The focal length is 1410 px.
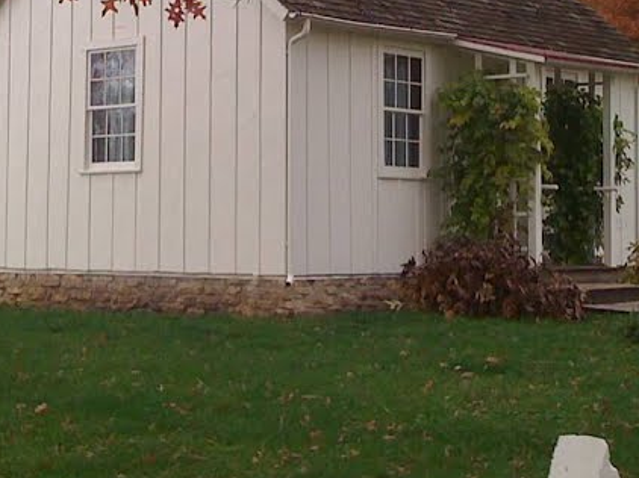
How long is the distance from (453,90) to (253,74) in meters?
2.63

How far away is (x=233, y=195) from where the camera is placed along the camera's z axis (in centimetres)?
1540

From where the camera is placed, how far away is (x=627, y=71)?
18.5 meters

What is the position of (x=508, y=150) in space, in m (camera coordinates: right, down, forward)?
(2.12, -1.00, 15.84)

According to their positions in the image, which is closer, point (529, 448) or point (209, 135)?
point (529, 448)

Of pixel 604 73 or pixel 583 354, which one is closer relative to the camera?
pixel 583 354

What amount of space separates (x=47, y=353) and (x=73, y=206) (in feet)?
20.2

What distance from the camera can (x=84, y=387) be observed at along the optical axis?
920cm

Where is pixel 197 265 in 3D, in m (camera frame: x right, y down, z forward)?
(-1.35, 0.29, 15.64)

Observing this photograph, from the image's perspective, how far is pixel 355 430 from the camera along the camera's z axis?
26.3ft

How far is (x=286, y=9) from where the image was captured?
1469 centimetres

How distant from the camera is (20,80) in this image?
17.7 meters

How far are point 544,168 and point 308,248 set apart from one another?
3.63m

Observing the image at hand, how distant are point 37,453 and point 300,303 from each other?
25.9ft

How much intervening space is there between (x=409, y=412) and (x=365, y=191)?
7.47m

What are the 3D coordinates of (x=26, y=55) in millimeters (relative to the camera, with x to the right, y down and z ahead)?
(-3697, -2320, 17627)

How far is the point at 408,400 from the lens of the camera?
29.6 ft

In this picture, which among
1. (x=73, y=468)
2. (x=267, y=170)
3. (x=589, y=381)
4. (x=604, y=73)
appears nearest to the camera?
(x=73, y=468)

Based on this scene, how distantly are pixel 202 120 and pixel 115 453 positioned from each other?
8811 millimetres

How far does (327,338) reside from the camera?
41.4ft

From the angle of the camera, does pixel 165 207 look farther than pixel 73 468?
Yes

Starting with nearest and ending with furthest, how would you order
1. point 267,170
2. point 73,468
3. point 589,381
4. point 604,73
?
point 73,468 < point 589,381 < point 267,170 < point 604,73

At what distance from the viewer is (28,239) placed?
1753cm
